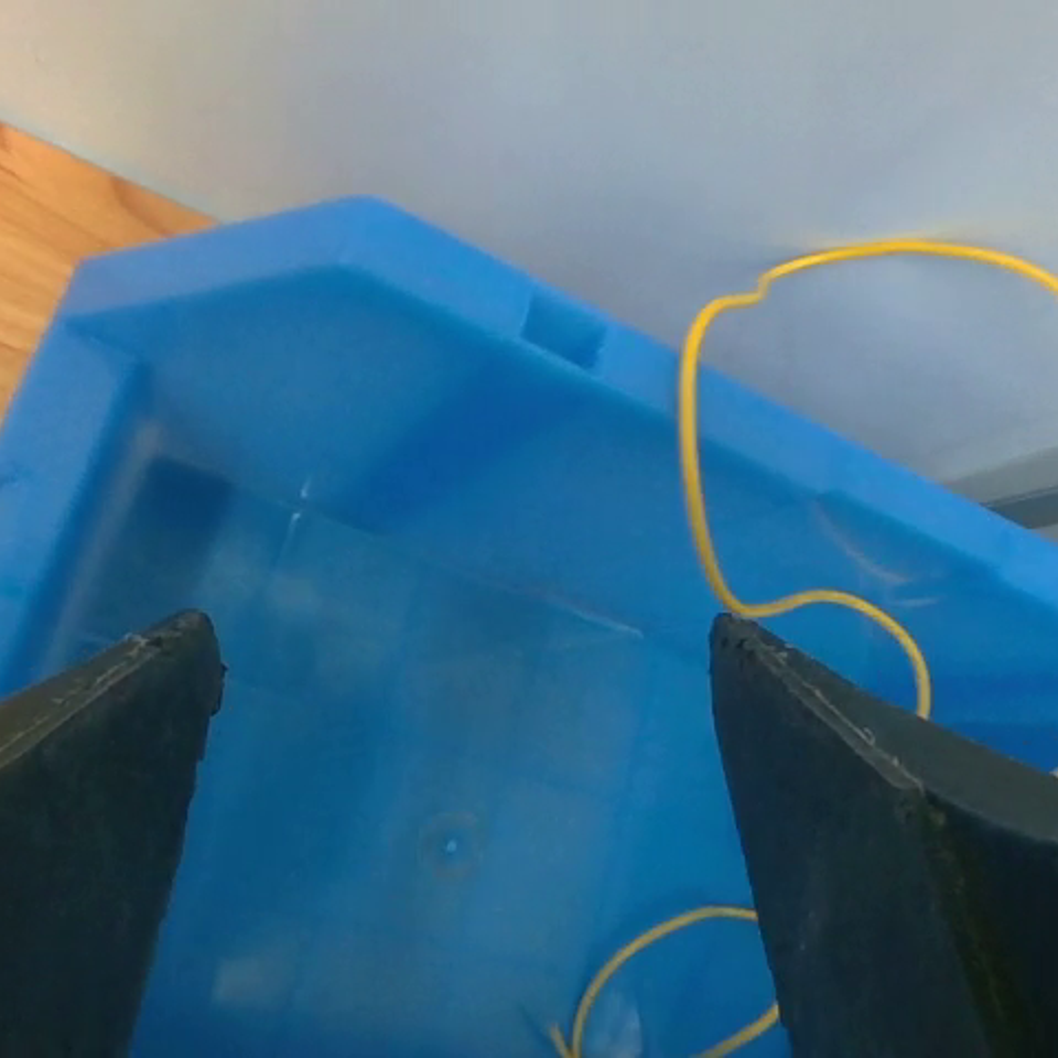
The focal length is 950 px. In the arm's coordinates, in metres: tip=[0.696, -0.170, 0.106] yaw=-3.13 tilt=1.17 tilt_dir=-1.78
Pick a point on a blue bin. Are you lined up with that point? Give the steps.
Blue bin: at (333, 446)
Spot straight below the gripper: (332, 675)
Error right in the picture ~ -0.015 m
Error up in the picture ~ 0.038 m
Picture right, in the arm's axes = (cos(yaw), sin(yaw)) = (cos(-3.13), sin(-3.13)) = (-1.000, -0.012)
Picture up, in the arm's axes = (-sin(yaw), cos(yaw)) = (0.012, -1.000)
Move = error right * picture right + error up * picture up = -0.015 * (-1.000, -0.012) + 0.038 * (0.012, -1.000) = (0.015, -0.038) m
Target = tip + move = (0.696, -0.170) + (0.015, -0.038) = (0.711, -0.208) m
Length of the move = sqrt(0.015**2 + (-0.038)**2) = 0.041 m
Lined up (within 0.02 m)? 0.041 >= 0.02, so no
